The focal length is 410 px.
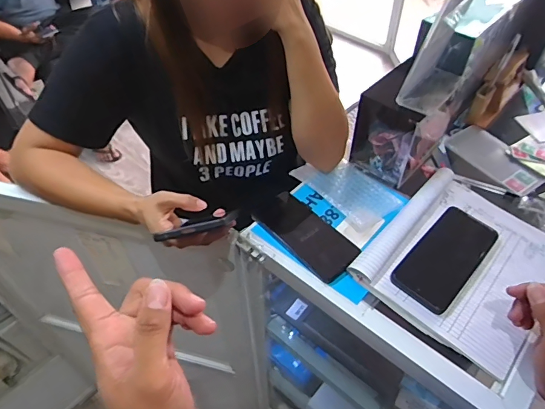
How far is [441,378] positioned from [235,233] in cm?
32.0

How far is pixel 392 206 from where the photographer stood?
60.9cm

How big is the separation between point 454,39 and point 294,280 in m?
0.427

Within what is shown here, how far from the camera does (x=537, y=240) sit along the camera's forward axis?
56.6cm

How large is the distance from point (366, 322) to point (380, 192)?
0.214 m

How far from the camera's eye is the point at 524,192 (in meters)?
0.638

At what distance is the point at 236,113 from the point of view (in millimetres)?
694

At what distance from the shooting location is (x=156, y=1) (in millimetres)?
589

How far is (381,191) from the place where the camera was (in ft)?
2.064

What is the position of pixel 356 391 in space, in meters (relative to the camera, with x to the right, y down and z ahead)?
(0.140, 0.310, 0.678)

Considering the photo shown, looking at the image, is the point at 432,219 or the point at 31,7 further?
the point at 31,7

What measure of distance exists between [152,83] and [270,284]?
1.172 ft

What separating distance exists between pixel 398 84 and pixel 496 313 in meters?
0.327

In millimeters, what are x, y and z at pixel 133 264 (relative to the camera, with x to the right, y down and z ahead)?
(-239, 103, 726)

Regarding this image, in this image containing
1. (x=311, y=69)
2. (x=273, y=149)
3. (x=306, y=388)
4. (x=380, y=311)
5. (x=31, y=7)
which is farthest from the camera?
(x=31, y=7)

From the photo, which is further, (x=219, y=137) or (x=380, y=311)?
(x=219, y=137)

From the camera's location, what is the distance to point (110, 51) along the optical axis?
595mm

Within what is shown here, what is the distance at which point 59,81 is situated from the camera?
60.9 centimetres

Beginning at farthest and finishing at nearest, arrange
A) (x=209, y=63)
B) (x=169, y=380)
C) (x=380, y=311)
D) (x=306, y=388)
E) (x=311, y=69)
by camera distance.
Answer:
(x=306, y=388), (x=209, y=63), (x=311, y=69), (x=380, y=311), (x=169, y=380)

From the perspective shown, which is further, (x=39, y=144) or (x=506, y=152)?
(x=506, y=152)

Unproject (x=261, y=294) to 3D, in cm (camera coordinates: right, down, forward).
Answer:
(-1.7, 14.9, 68.3)

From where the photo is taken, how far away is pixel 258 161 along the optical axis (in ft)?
2.385

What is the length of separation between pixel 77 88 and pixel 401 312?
1.821ft
